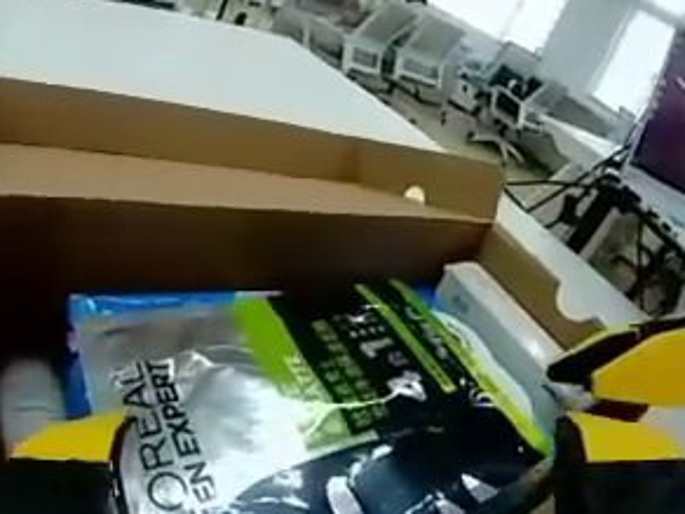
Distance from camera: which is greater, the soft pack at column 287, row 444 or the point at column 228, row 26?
The point at column 228, row 26.

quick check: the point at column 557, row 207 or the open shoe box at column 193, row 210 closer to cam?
The open shoe box at column 193, row 210.

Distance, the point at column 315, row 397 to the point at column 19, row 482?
11.5 centimetres.

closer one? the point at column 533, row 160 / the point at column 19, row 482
The point at column 19, row 482.

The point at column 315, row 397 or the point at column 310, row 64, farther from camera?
The point at column 310, row 64.

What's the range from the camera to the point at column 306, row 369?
18.2 centimetres.

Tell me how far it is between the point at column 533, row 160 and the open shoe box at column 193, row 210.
452.1 centimetres.

